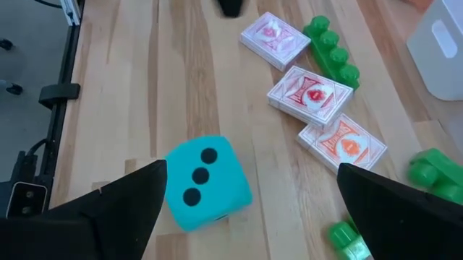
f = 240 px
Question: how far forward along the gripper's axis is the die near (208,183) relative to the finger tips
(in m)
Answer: 0.099m

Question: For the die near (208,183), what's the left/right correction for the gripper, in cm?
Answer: left: 3.3cm

